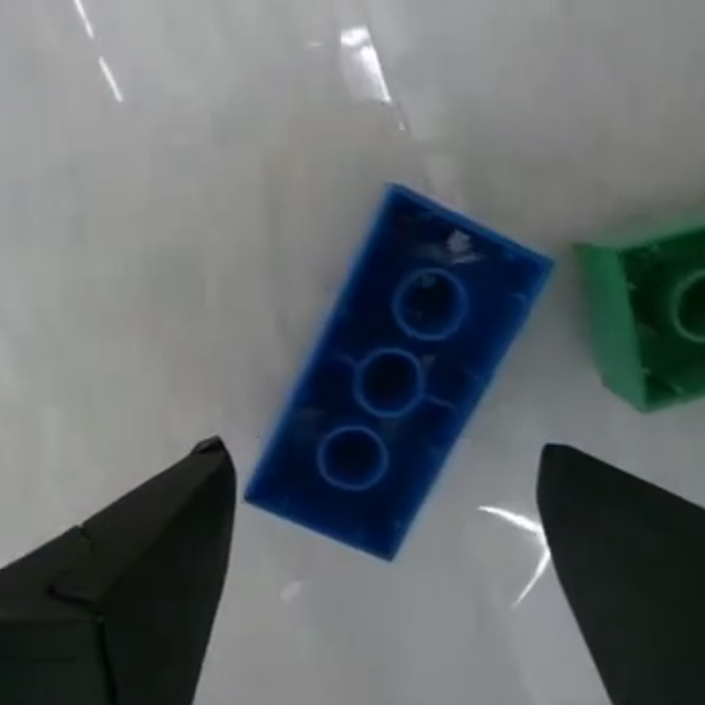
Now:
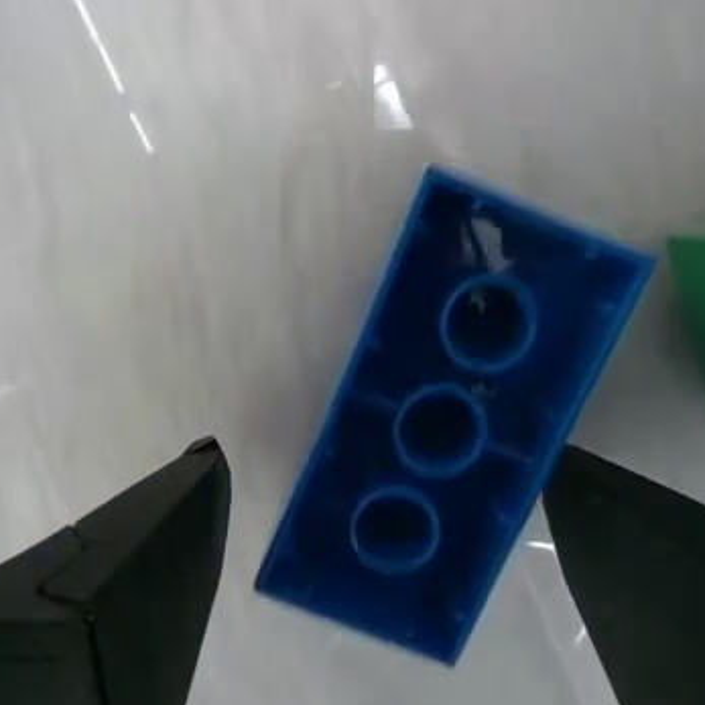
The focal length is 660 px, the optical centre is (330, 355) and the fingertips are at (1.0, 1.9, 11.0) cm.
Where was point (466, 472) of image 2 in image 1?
[408, 415]
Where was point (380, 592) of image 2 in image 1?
[340, 504]
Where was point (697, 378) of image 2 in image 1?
[589, 349]
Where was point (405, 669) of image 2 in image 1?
[352, 560]
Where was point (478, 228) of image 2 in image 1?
[426, 232]
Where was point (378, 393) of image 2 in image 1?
[344, 352]
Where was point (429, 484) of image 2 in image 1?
[380, 423]
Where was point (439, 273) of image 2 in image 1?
[395, 263]
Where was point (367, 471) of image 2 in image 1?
[333, 412]
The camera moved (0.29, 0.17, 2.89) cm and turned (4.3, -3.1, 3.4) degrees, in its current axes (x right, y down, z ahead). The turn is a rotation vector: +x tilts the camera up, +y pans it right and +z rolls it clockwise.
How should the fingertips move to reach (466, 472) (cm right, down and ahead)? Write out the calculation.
Same point in image 1: (408, 415)
Lens distortion: small
With the camera's turn undone = (408, 415) rotated by (-4.3, 3.1, -3.4) degrees = (450, 460)
Disparity in x = 450 - 466 = -16 px
Pixels from centre = 450 - 330 = 120 px
Depth = (focal length * move right - pixels from centre * move ahead) / disparity = (660 * 0.29 - 120 * 2.89) / (-16) = (191.4 - 346.8) / (-16) = -155.4 / (-16) = 9.7 cm
Right of the camera = (x - centre x) * depth / focal length = (466 - 330) * 9.7 / 660 = 2.0 cm
Down from the camera = (y - centre y) * depth / focal length = (472 - 355) * 9.7 / 660 = 1.7 cm
Offset = (right, down, depth) - fingertips = (2.0, 1.7, 9.7) - (1.0, 1.9, 11.0) = (1.0, -0.2, -1.3) cm
Would the fingertips close on that exact spot? yes
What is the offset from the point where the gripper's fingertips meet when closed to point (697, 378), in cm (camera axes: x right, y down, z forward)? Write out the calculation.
Same point in image 1: (589, 349)
Lens distortion: small
With the camera's turn undone = (589, 349) rotated by (-4.3, 3.1, -3.4) degrees = (632, 382)
Disparity in x = 632 - 697 = -65 px
Pixels from centre = 632 - 330 = 302 px
Depth = (focal length * move right - pixels from centre * move ahead) / disparity = (660 * 0.29 - 302 * 2.89) / (-65) = (191.4 - 872.78) / (-65) = -681.38 / (-65) = 10.5 cm
Right of the camera = (x - centre x) * depth / focal length = (697 - 330) * 10.5 / 660 = 5.8 cm
Down from the camera = (y - centre y) * depth / focal length = (378 - 355) * 10.5 / 660 = 0.4 cm
Offset = (right, down, depth) - fingertips = (5.8, 0.4, 10.5) - (1.0, 1.9, 11.0) = (4.8, -1.5, -0.5) cm
Would the fingertips close on that exact spot? maybe
